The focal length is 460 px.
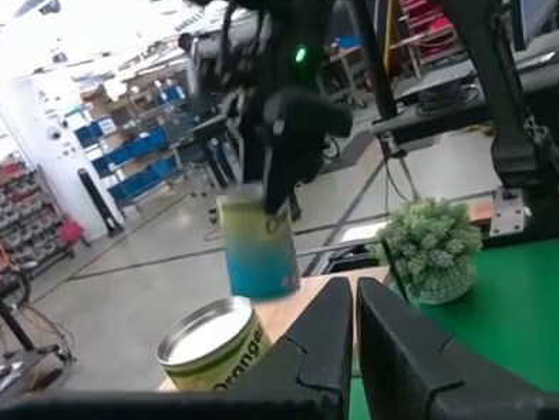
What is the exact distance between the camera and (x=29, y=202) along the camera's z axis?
5.56 m

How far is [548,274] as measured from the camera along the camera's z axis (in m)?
0.58

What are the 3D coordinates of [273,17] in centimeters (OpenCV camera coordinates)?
(-0.4, -15.9, 38.5)

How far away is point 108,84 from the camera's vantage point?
572.9 centimetres

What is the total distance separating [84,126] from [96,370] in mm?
3645

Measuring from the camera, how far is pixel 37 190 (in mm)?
5603

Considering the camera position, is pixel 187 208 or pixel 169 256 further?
pixel 187 208

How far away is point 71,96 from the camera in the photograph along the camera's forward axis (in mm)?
5618

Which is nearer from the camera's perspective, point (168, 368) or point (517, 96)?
point (168, 368)

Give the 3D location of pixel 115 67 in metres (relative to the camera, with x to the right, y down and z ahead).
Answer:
(-1.963, -1.715, 5.710)

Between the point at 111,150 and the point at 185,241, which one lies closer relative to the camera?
the point at 185,241

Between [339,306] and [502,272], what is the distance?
624 mm

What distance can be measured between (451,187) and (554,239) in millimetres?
2617

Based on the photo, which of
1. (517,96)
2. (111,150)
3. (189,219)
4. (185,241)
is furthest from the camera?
(111,150)

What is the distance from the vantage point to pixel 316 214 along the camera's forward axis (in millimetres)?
3948

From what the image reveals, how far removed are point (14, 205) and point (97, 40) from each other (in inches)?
84.00

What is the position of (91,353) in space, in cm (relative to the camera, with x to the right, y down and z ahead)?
(-126.8, 97.6, 319.1)

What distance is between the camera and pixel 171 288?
370.2 centimetres

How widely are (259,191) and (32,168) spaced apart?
588.0 cm

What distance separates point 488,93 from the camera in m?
0.59

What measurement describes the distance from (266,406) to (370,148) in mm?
5211

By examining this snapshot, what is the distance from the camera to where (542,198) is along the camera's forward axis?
652mm

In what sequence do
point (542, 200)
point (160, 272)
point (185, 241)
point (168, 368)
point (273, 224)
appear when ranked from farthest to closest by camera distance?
1. point (185, 241)
2. point (160, 272)
3. point (542, 200)
4. point (273, 224)
5. point (168, 368)
